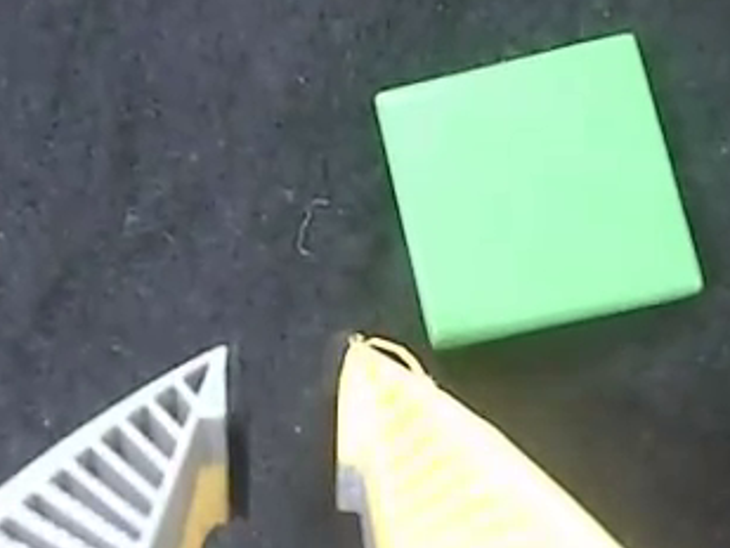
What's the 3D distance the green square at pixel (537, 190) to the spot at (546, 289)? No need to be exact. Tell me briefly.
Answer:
That's roughly 13 millimetres.
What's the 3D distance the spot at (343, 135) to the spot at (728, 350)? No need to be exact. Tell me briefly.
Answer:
That's roughly 59 millimetres.
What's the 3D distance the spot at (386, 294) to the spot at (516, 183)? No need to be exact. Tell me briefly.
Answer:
That's roughly 24 millimetres.
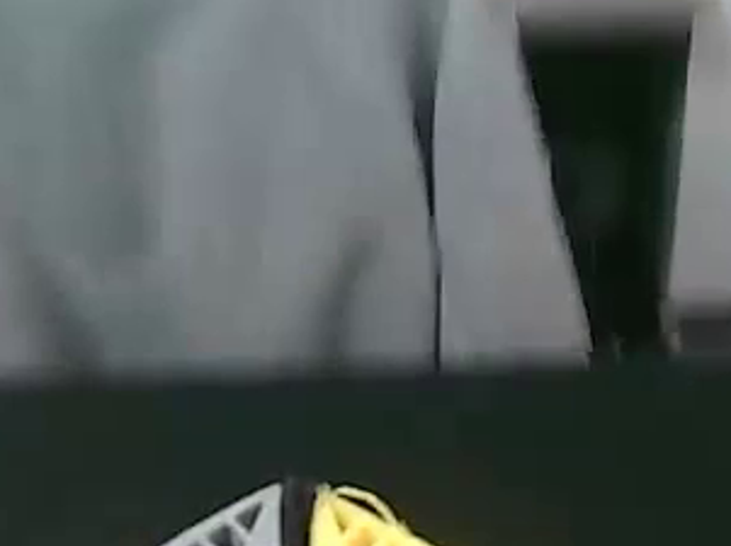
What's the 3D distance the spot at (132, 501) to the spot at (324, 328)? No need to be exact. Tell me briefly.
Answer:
That's roughly 236 millimetres.
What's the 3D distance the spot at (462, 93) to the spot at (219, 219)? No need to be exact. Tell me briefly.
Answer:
That's roughly 190 millimetres.
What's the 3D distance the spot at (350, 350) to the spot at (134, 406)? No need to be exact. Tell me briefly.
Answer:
That's roughly 176 millimetres.
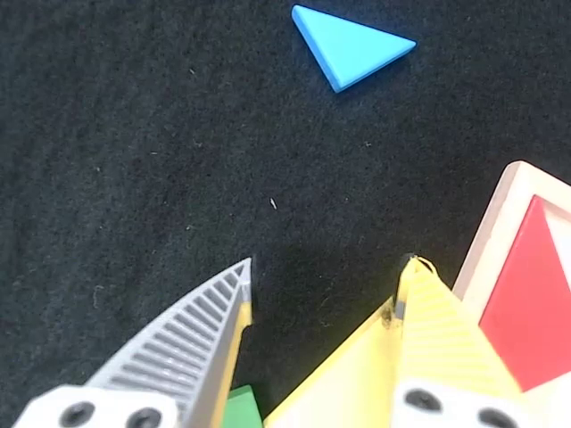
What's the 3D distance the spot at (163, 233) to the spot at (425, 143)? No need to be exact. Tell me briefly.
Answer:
That's roughly 104 millimetres.
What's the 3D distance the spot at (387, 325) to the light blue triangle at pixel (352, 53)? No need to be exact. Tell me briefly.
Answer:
That's roughly 97 millimetres.
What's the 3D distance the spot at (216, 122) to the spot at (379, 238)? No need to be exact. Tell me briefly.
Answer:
That's roughly 74 millimetres.
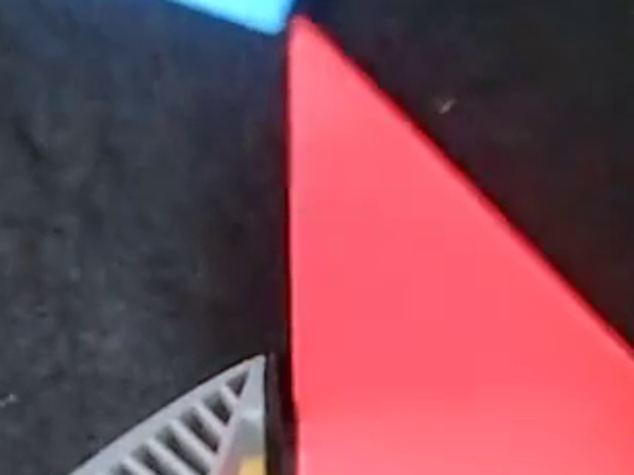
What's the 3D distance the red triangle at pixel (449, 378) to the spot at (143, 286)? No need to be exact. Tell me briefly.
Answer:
That's roughly 37 millimetres.
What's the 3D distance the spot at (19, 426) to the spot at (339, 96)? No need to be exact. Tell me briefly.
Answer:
That's roughly 57 millimetres.
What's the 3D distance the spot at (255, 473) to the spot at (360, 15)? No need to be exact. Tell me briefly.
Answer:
That's roughly 52 millimetres.
